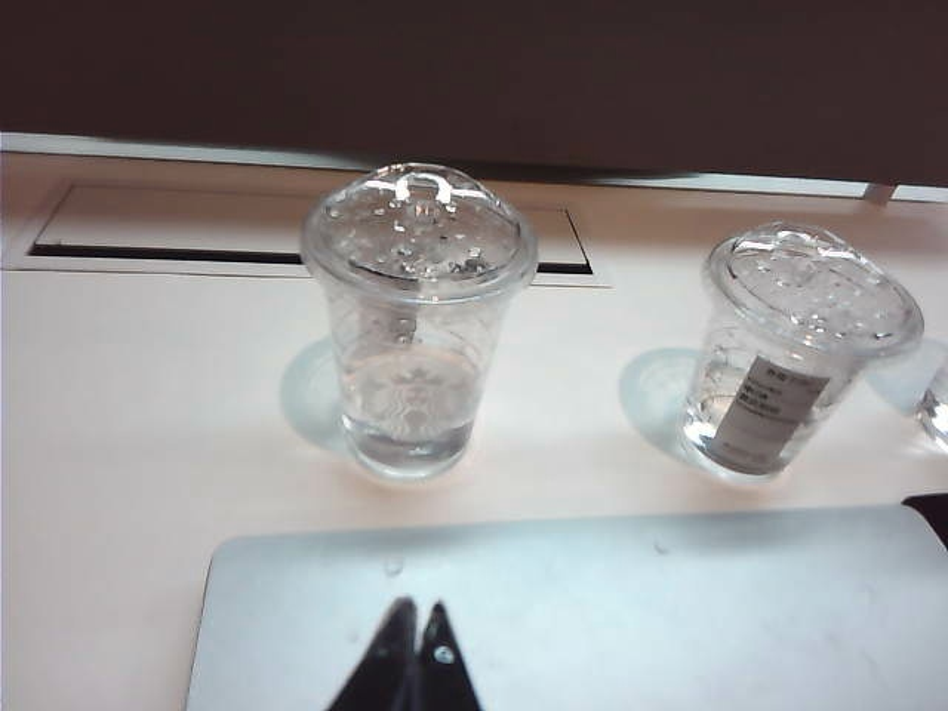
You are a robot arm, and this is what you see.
1. Which would be the incorrect pick if the instruction was 'take the one on the right in this view', the laptop lid or the cup?
the cup
2. If this photo were printed on thin paper and viewed through the back against a light, would the laptop lid appear to the right or left of the cup?
left
3. In a top-to-bottom list of what's in the photo, would the laptop lid be placed ahead of the cup?
no
